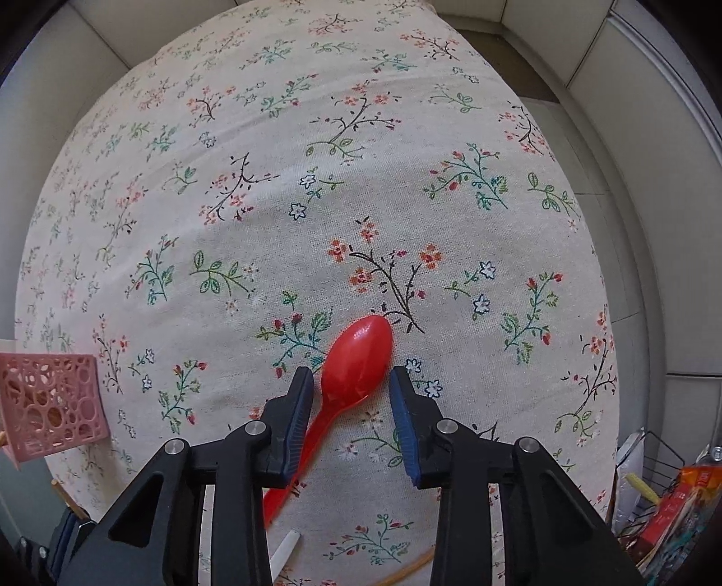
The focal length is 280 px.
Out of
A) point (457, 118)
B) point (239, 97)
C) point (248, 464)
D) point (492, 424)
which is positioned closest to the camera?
point (248, 464)

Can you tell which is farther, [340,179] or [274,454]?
[340,179]

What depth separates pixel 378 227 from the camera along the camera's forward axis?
0.13m

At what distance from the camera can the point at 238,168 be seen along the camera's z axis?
15.1cm

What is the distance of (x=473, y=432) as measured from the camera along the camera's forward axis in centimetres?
7.4

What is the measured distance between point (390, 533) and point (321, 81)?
301mm

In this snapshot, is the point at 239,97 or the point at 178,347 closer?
the point at 178,347

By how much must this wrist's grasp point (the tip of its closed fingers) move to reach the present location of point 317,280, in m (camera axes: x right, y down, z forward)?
(-0.018, -0.049, 0.005)

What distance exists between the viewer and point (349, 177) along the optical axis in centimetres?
13.9

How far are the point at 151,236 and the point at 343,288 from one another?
0.467ft

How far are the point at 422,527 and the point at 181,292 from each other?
0.641 feet

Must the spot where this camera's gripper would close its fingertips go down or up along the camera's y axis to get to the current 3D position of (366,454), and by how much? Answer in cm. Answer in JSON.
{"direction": "down", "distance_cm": 3.8}

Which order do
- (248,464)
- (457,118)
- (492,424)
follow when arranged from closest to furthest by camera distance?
1. (248,464)
2. (492,424)
3. (457,118)

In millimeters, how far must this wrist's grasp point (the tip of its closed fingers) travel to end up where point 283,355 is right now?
37

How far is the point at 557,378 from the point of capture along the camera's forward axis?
11.7 centimetres

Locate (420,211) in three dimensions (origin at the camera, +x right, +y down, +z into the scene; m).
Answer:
(0.035, -0.048, 0.133)

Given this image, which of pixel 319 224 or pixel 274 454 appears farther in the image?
pixel 319 224

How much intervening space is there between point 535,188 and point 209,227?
7.71 inches

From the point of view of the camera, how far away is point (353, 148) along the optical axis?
0.467ft

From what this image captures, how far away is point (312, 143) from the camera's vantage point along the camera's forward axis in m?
0.15

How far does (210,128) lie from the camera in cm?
16.1

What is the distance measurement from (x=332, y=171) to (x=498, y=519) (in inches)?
8.92

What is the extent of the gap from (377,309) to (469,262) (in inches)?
2.03

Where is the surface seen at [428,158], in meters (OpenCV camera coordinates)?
(0.042, -0.082, 0.136)

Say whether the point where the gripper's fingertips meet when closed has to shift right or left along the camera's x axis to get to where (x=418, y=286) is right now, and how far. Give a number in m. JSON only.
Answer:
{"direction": "right", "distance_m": 0.030}

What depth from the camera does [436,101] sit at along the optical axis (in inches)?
5.64

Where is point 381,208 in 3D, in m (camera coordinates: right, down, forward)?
(0.015, -0.049, 0.135)
